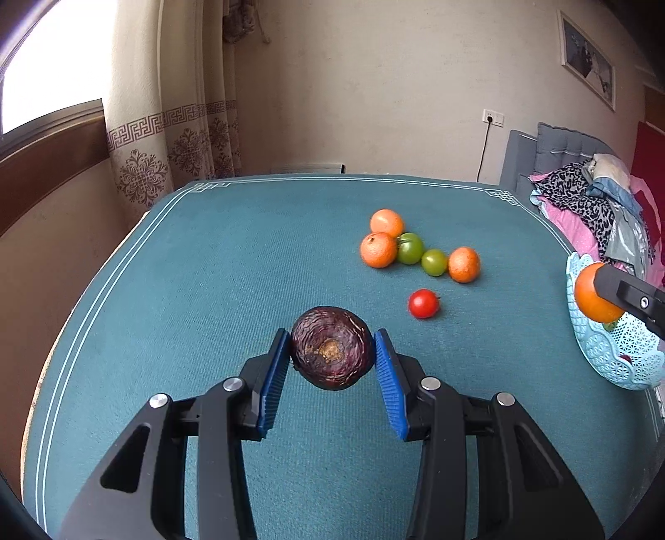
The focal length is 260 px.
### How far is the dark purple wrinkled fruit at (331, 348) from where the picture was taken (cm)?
I'd estimate 11.2 centimeters.

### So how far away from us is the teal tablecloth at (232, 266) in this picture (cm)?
Depth: 26.7 centimeters.

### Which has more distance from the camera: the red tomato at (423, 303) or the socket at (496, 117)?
Probably the socket.

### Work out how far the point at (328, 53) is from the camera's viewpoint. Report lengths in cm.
Roughly 97.2 centimeters from the viewpoint.

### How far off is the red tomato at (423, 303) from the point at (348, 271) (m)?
Roughly 0.089 meters.

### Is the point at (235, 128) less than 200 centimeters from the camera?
yes

